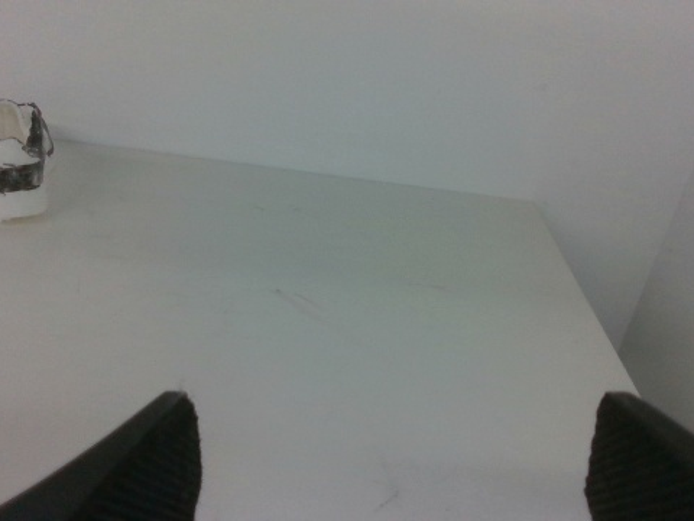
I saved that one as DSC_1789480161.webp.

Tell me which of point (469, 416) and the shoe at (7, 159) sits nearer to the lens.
point (469, 416)
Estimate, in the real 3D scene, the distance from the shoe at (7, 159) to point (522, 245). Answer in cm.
approximately 40.8 cm
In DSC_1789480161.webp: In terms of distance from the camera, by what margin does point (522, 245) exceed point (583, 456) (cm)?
approximately 22.6 cm
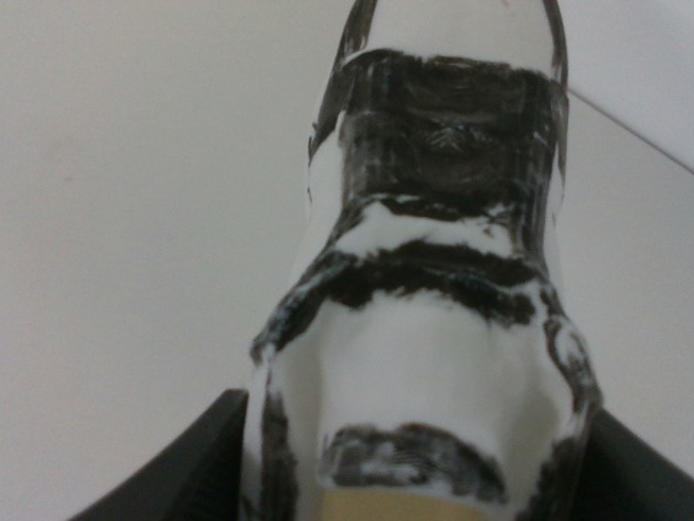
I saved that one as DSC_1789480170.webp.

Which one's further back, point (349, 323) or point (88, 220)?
point (88, 220)
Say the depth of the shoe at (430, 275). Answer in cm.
approximately 8.6 cm
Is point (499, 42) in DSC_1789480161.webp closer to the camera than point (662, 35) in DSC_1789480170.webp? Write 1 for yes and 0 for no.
0
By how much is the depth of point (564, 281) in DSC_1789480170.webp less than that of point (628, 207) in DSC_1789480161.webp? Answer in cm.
42.6 cm
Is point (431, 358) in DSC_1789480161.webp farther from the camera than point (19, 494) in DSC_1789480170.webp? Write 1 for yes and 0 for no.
1
